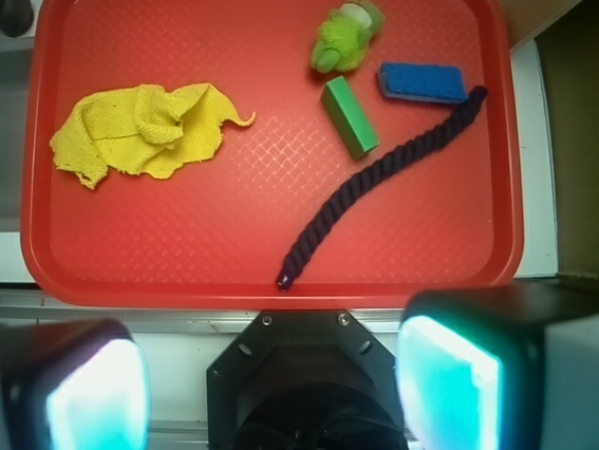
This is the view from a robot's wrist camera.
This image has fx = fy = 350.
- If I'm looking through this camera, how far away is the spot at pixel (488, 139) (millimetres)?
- I'd say 303 millimetres.
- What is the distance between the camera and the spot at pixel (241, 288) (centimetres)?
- Maybe 27.4 centimetres.
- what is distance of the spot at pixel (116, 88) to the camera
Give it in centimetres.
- About 27.7 centimetres.
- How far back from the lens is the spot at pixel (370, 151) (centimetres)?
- Around 29.1 centimetres.
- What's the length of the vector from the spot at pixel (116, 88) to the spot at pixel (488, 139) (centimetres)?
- Looks like 32.1 centimetres.
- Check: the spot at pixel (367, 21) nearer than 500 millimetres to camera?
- yes
